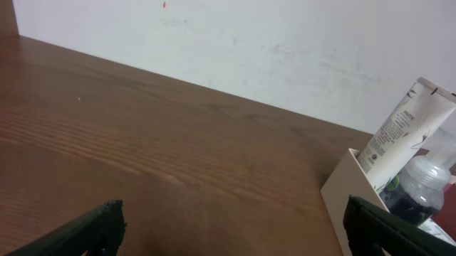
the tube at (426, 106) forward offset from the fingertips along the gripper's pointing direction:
18 cm
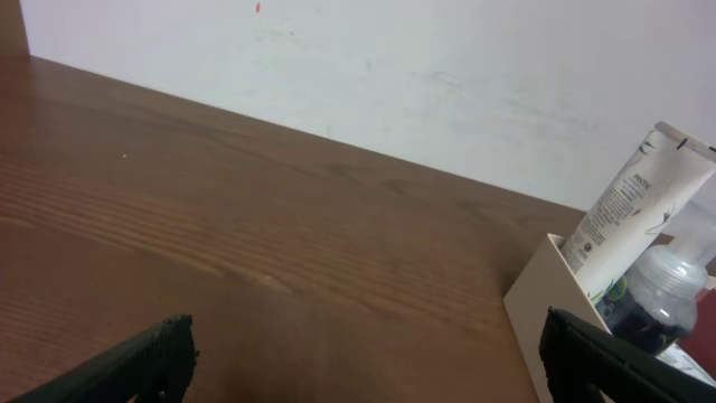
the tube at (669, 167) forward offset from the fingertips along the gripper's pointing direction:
18 cm
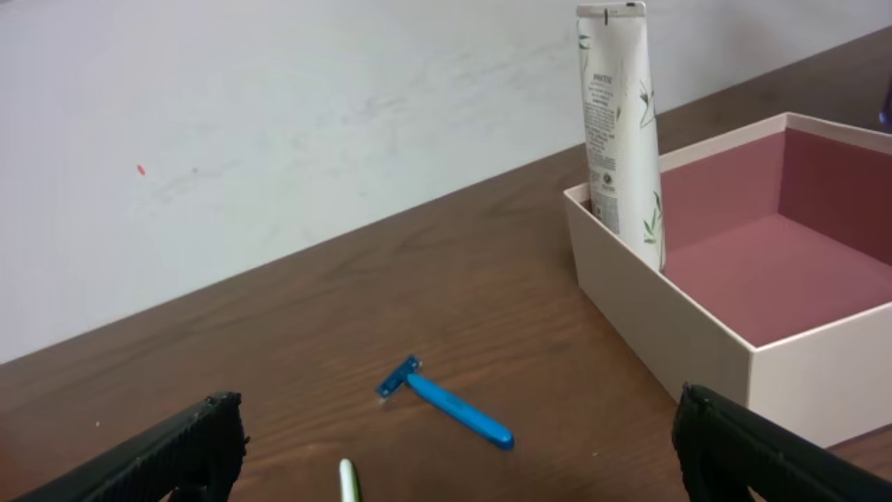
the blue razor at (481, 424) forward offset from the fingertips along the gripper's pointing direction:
14 cm
